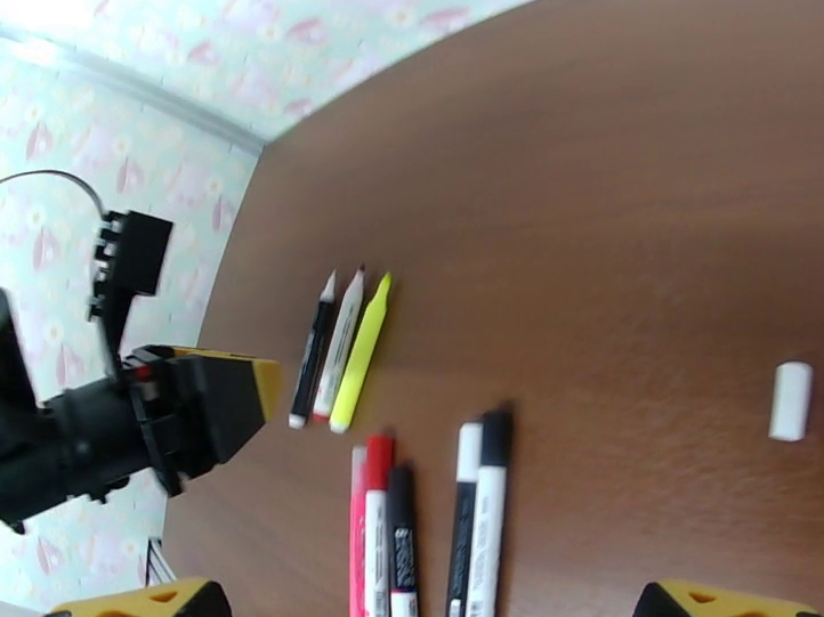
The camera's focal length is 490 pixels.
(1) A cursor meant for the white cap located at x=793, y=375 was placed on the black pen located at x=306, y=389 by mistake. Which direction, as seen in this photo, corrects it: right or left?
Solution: Right.
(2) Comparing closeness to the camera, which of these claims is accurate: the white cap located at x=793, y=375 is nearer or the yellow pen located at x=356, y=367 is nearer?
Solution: The white cap is nearer.
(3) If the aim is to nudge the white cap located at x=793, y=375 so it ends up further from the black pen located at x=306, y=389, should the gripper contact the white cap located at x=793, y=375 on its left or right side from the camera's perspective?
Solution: Left.
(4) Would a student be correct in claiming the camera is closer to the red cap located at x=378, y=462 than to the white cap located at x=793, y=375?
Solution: No.
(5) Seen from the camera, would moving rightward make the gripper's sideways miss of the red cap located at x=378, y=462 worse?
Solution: Yes.
